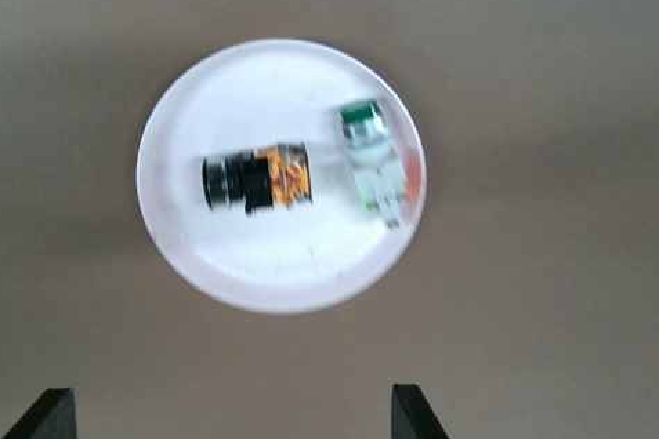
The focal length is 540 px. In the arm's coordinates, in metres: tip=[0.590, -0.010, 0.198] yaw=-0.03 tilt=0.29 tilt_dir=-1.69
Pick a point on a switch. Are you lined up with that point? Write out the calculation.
Switch: pixel (257, 178)
Going straight down, the gripper lands at: (260, 187)
Error right in the picture ≈ -0.001 m
Error up in the picture ≈ 0.006 m
Picture right, in the arm's axes = (cos(yaw), sin(yaw)) = (cos(-0.03), sin(-0.03)) = (1.000, -0.030)
Picture up, in the arm's axes = (-sin(yaw), cos(yaw)) = (0.030, 1.000)
Move = error right * picture right + error up * picture up = -0.001 * (1.000, -0.030) + 0.006 * (0.030, 1.000) = (-0.001, 0.006) m
Goal = tip + move = (0.590, -0.010) + (-0.001, 0.006) = (0.589, -0.004) m
Length of the move = sqrt((-0.001)^2 + 0.006^2) = 0.006 m
Lined up (within 0.02 m)? 0.006 < 0.02, so yes
